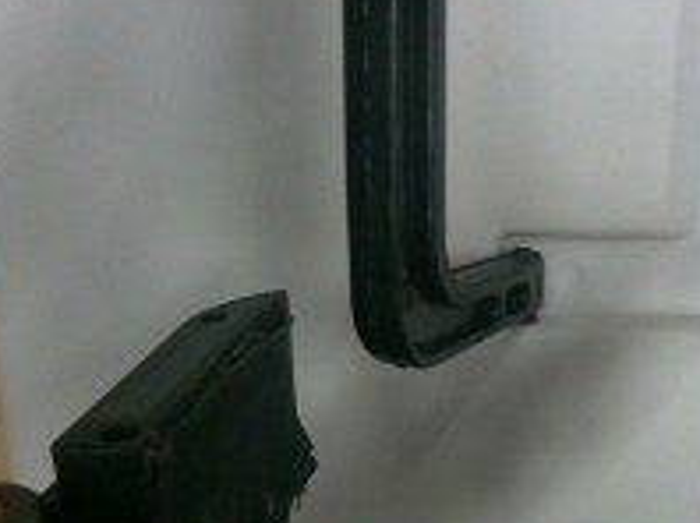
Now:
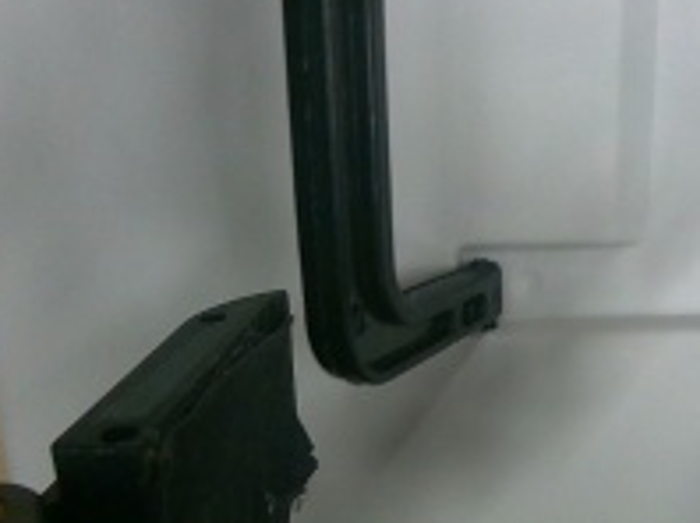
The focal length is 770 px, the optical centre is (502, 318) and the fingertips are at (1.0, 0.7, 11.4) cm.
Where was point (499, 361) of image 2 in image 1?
[538, 357]
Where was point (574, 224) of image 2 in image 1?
[622, 214]
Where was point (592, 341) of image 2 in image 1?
[637, 338]
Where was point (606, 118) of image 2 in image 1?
[661, 102]
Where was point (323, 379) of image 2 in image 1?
[361, 364]
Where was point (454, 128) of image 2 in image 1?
[502, 104]
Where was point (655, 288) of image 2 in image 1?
out of view
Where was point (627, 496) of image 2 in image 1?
[670, 506]
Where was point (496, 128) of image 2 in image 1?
[545, 109]
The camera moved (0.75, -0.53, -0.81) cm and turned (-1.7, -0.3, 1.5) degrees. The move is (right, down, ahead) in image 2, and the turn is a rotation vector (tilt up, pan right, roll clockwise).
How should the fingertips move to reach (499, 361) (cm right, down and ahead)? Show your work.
Same point in image 1: (538, 357)
Lens distortion: small
Without the rotation = (538, 357) rotated by (1.7, 0.3, -1.5) degrees = (543, 333)
Disparity in x = 543 - 499 = 44 px
Pixels from centre = 543 - 502 = 41 px
Depth = (focal length * move right - pixels from centre * move ahead) / disparity = (770 * 0.75 - 41 * (-0.81)) / 44 = (577.5 - (-33.21)) / 44 = 610.71 / 44 = 13.9 cm
Right of the camera = (x - centre x) * depth / focal length = (499 - 502) * 13.9 / 770 = -0.1 cm
Down from the camera = (y - centre y) * depth / focal length = (361 - 318) * 13.9 / 770 = 0.8 cm
Offset = (right, down, depth) - fingertips = (-0.1, 0.8, 13.9) - (1.0, 0.7, 11.4) = (-1.1, 0.1, 2.5) cm
Between the fingers? no
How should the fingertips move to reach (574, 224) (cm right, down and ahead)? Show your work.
Same point in image 1: (622, 214)
Lens distortion: small
Without the rotation = (622, 214) rotated by (1.7, 0.3, -1.5) degrees = (624, 187)
Disparity in x = 624 - 574 = 50 px
Pixels from centre = 624 - 502 = 122 px
Depth = (focal length * move right - pixels from centre * move ahead) / disparity = (770 * 0.75 - 122 * (-0.81)) / 50 = (577.5 - (-98.82)) / 50 = 676.32 / 50 = 13.5 cm
Right of the camera = (x - centre x) * depth / focal length = (574 - 502) * 13.5 / 770 = 1.3 cm
Down from the camera = (y - centre y) * depth / focal length = (224 - 318) * 13.5 / 770 = -1.6 cm
Offset = (right, down, depth) - fingertips = (1.3, -1.6, 13.5) - (1.0, 0.7, 11.4) = (0.3, -2.3, 2.1) cm
Between the fingers? no
